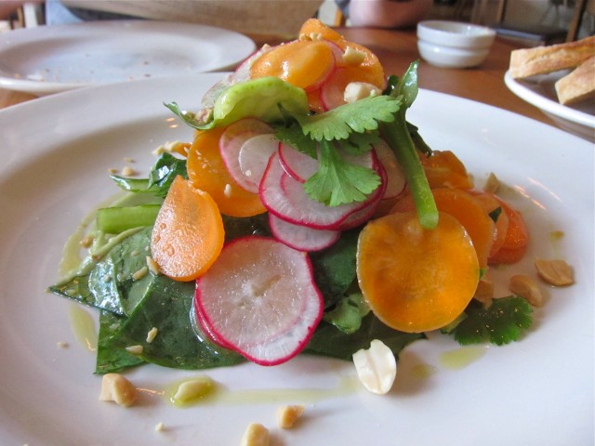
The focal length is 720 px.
Question: Width of the peanut @ (555, 272) please.
Answer: 8 mm

Question: What's the carrot slice @ (416, 270)'s width?
Answer: 36 mm

Question: To grasp the pink-edged radish slice @ (260, 299), what opening width is needed?
Answer: 37 mm

Question: What's the physical length of the peanut @ (555, 272)?
Answer: 14 mm

